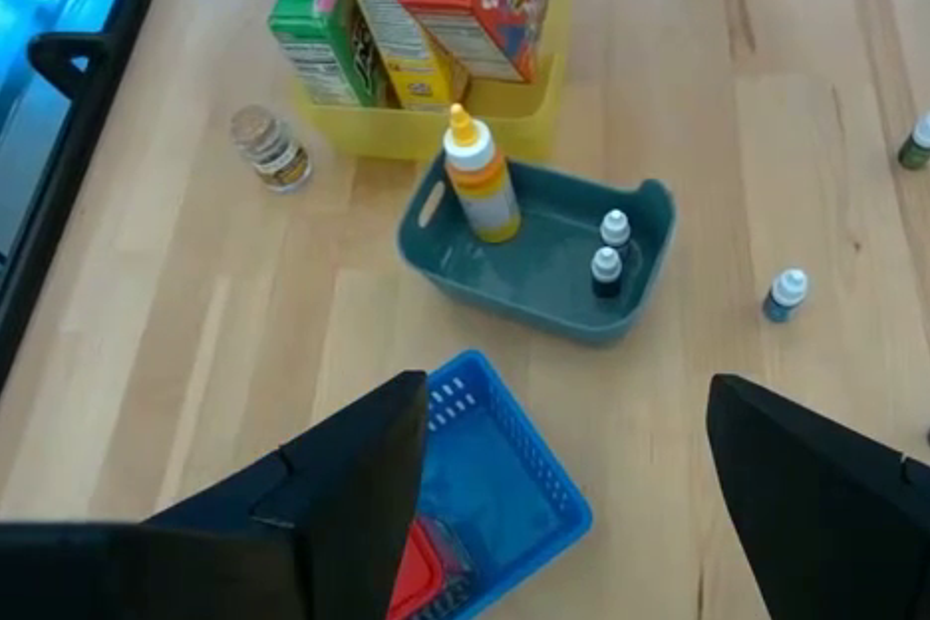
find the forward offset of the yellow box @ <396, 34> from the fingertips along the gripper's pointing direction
About 0.350 m.

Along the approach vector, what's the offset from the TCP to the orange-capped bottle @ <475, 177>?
About 0.280 m.

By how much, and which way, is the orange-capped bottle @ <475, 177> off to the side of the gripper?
Left: 0.029 m.

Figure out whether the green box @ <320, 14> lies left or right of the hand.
Left.

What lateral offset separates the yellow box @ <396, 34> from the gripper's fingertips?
Left: 0.083 m.

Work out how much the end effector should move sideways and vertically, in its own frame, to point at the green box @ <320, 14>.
Left: 0.124 m, up: 0.079 m.

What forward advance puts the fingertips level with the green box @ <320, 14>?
About 0.324 m.

